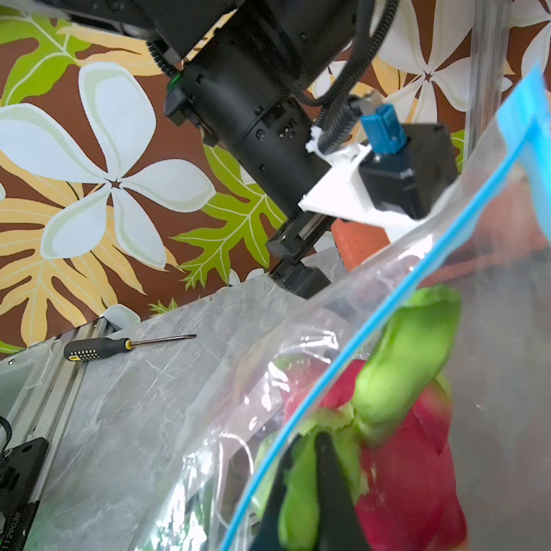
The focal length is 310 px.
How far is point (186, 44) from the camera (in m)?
0.16
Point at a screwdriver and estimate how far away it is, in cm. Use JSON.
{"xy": [91, 349], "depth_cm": 44.0}
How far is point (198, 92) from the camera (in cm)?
19.1
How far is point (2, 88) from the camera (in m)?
0.35
